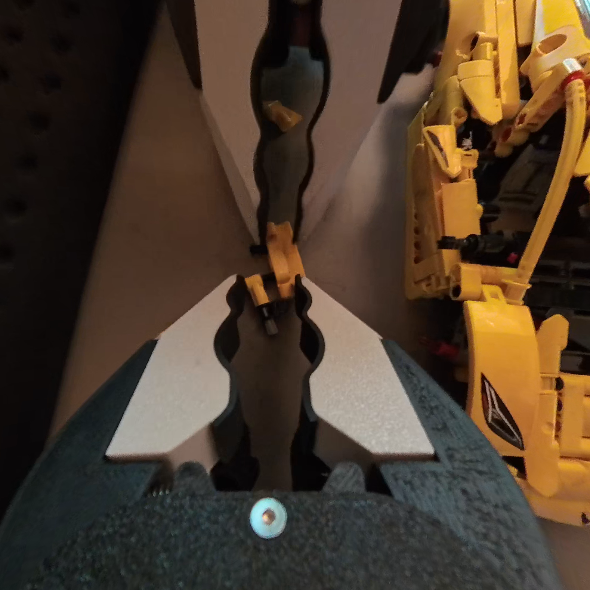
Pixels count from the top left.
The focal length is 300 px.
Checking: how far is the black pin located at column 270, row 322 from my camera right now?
0.147 m
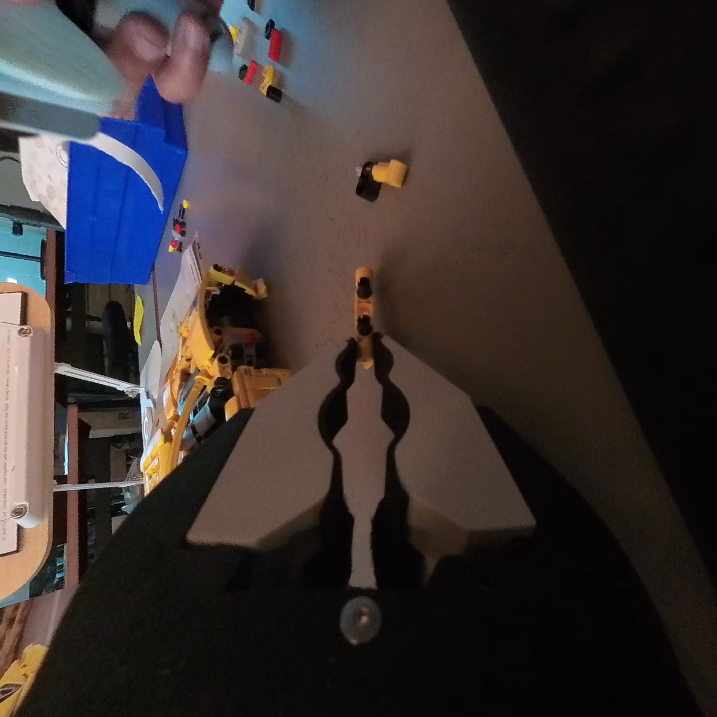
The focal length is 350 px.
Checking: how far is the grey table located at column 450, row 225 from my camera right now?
0.132 m
